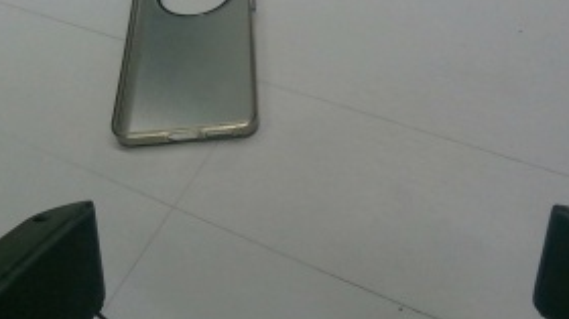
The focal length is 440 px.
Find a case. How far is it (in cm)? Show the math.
Position in the image: (187, 47)
Opposite edges: (124, 48), (255, 48)
Size in pixels = 255 - 124 = 131 px
True size: about 8.3 cm
Distance from the camera = focal length * true size / size in pixels = 440 * 8.3 / 131 = 27.9 cm
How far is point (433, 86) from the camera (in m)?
0.25
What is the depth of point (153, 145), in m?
0.24
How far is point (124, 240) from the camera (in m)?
0.21
